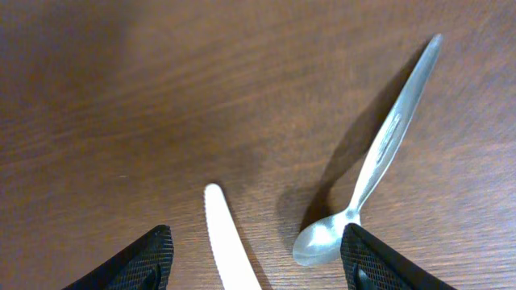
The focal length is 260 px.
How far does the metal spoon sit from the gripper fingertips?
About 6.1 cm

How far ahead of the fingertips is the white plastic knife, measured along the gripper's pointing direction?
About 4.5 cm

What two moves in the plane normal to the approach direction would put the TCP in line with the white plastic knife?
1.4 cm left / 6.0 cm down

